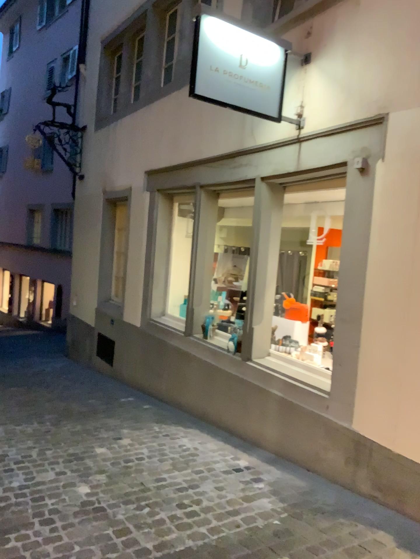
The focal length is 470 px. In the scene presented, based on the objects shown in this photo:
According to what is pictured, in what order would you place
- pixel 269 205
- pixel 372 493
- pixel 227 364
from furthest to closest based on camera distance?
pixel 227 364 > pixel 269 205 > pixel 372 493

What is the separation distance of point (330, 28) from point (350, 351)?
7.77ft

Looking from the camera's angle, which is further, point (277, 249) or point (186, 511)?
point (277, 249)

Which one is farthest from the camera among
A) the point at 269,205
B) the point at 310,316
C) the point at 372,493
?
the point at 310,316

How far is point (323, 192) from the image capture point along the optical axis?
12.5ft

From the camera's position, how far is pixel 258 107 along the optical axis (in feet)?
11.3

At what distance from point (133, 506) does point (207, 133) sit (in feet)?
11.6

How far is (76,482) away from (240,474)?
1132mm

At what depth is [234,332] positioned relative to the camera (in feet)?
14.8

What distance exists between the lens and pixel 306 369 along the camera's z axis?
390 cm

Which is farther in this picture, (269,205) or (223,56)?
(269,205)

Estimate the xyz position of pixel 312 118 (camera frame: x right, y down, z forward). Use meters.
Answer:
(0.80, -1.20, 3.58)

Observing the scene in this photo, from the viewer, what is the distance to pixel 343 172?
11.2ft

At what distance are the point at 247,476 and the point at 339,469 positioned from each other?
2.09 feet

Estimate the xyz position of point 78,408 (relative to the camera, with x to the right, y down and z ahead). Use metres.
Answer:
(-1.38, 1.43, 4.95)

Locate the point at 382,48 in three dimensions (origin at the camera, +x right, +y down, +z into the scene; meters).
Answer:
(1.13, -1.47, 3.03)

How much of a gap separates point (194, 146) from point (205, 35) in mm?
1803

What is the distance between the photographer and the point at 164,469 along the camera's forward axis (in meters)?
3.39

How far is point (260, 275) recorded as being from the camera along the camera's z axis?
4227 millimetres

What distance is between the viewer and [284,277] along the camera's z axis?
14.2 ft

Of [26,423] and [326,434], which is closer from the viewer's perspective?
[326,434]

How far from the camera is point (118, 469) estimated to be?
337 centimetres

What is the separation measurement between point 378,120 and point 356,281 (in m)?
1.07
